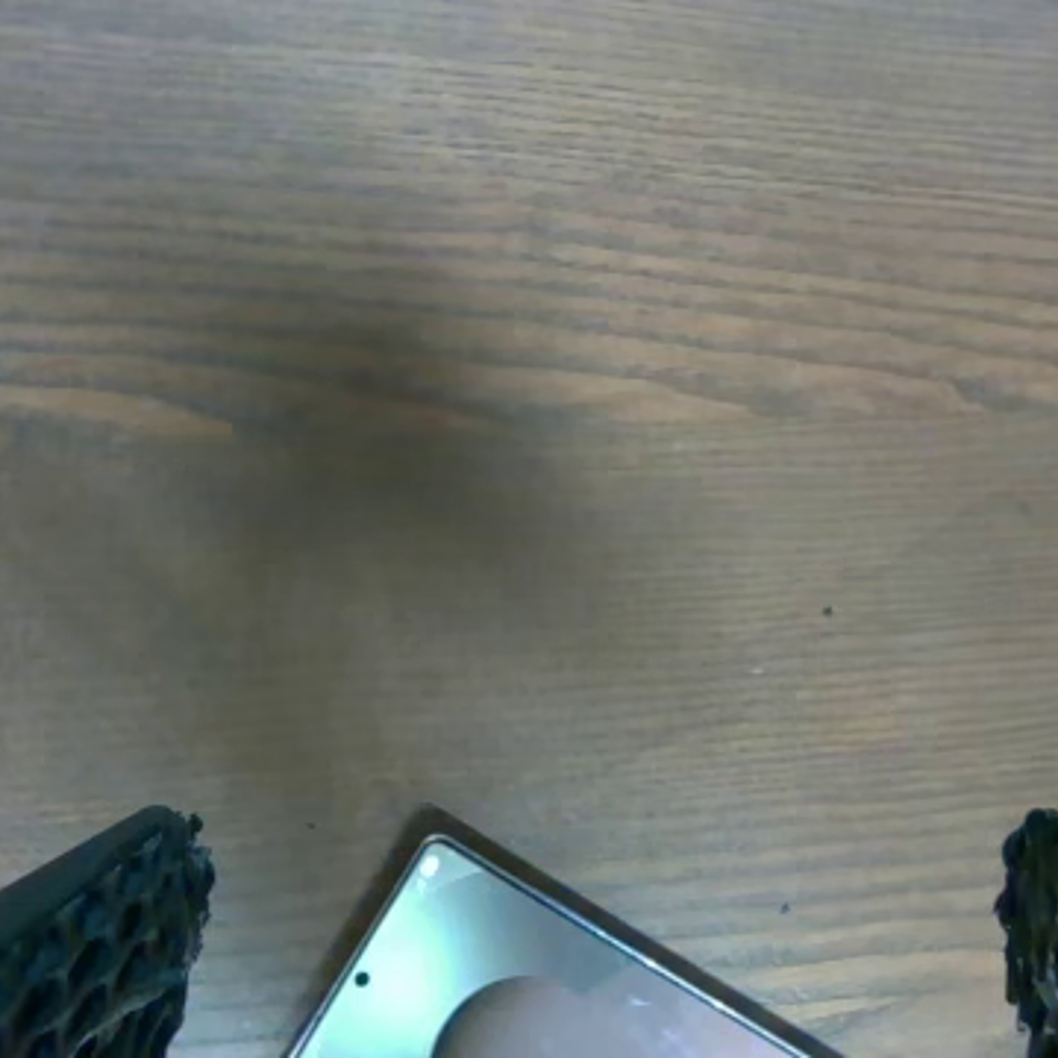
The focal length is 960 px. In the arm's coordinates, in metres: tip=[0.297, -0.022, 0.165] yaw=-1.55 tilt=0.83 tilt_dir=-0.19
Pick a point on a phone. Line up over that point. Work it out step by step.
Phone: pixel (495, 968)
Going straight down, the gripper lands at: (469, 872)
Gap right in the image ≈ 0.008 m
Gap up in the image ≈ -0.023 m
Image right, in the arm's axes = (cos(yaw), sin(yaw)) = (cos(-1.55), sin(-1.55)) = (0.021, -1.000)
Image up, in the arm's axes = (-sin(yaw), cos(yaw)) = (1.000, 0.021)
Move = gap right * image right + gap up * image up = 0.008 * (0.021, -1.000) + (-0.023) * (1.000, 0.021) = (-0.023, -0.008) m
Target = tip + move = (0.297, -0.022) + (-0.023, -0.008) = (0.274, -0.030) m
Distance to move = sqrt((-0.023)^2 + (-0.008)^2) = 0.024 m
Lined up already (within 0.02 m)? 0.024 >= 0.02, so no
